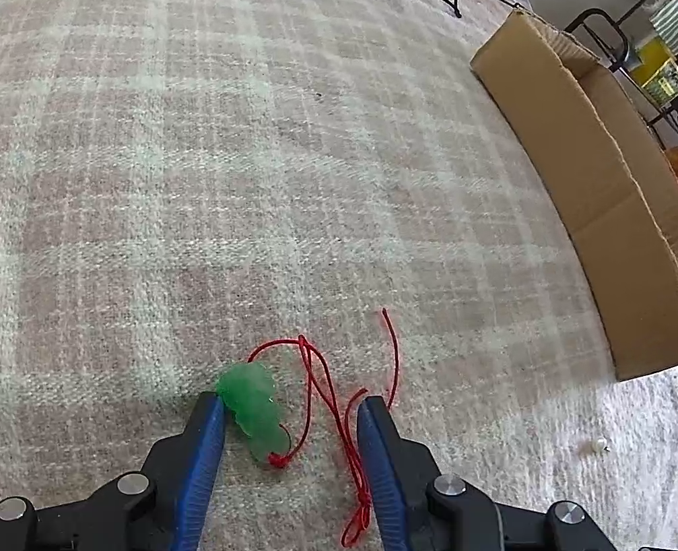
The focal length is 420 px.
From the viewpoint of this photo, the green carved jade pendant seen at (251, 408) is 11.1 centimeters away.
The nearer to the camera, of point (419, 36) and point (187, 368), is point (187, 368).
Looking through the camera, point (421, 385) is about 14.6 centimeters away.
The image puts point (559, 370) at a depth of 18.8 centimeters.
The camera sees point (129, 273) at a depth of 11.4 centimeters.
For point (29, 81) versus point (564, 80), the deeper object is point (564, 80).
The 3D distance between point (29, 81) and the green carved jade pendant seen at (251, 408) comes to 15.4 centimeters.
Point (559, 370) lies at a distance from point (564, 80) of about 17.1 centimeters.
